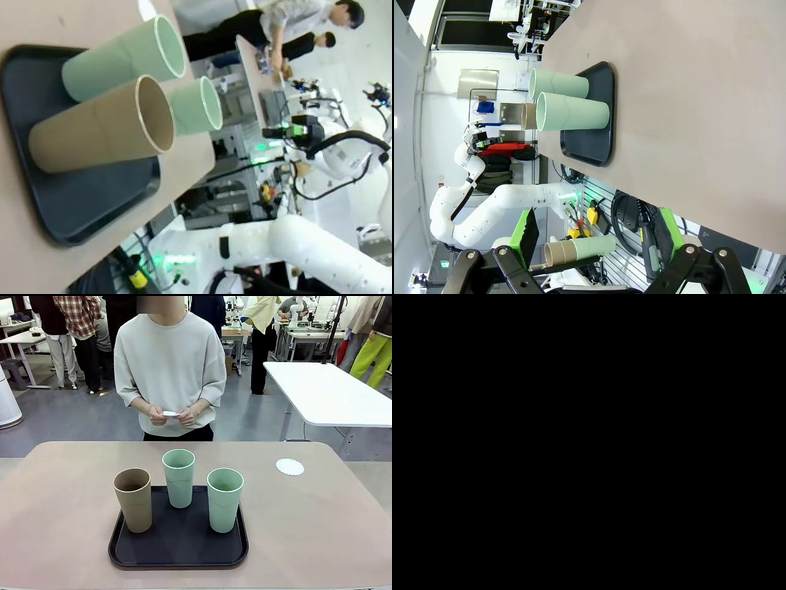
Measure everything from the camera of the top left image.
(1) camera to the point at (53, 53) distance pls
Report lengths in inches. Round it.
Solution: About 20 inches.
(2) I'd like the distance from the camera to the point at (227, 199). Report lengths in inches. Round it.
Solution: About 110 inches from the camera.
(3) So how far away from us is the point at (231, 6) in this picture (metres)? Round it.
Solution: The depth is 4.36 metres.
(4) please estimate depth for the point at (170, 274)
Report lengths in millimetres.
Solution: That's 926 millimetres.
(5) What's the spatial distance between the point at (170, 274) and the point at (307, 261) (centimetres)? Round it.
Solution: Roughly 34 centimetres.
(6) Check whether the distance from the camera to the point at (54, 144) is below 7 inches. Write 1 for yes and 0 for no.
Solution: 0
